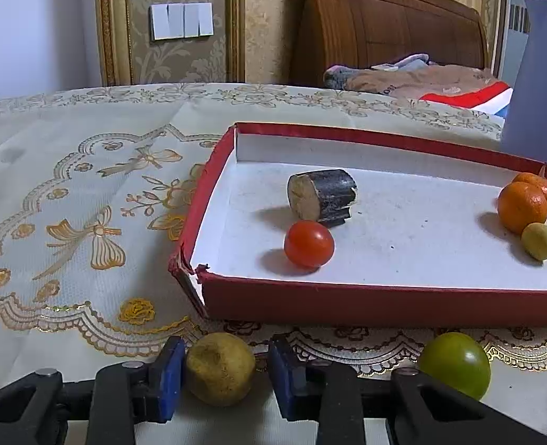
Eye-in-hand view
<question>whats closer to the camera the spot at 498,253 or the yellowish-brown round fruit at 221,368
[1] the spot at 498,253 [2] the yellowish-brown round fruit at 221,368</question>
<answer>2</answer>
<question>Which of the green tomato at 454,365 or the small yellowish fruit at 538,241 is the shorter distance from the camera?
[1] the green tomato [2] the small yellowish fruit</question>
<answer>1</answer>
<question>How far from the camera would you say the spot at 440,160 is?
[1] 0.060 meters [2] 0.190 meters [3] 0.339 meters [4] 0.106 meters</question>
<answer>3</answer>
<question>Tell me how far into the scene the spot at 70,68 sits, measured from the camera.
[1] 0.447 meters [2] 1.490 meters [3] 2.720 meters [4] 0.816 meters</question>
<answer>4</answer>
<question>How much distance separates the camera from the spot at 326,381?
[1] 0.093 meters [2] 0.053 meters</question>
<answer>1</answer>
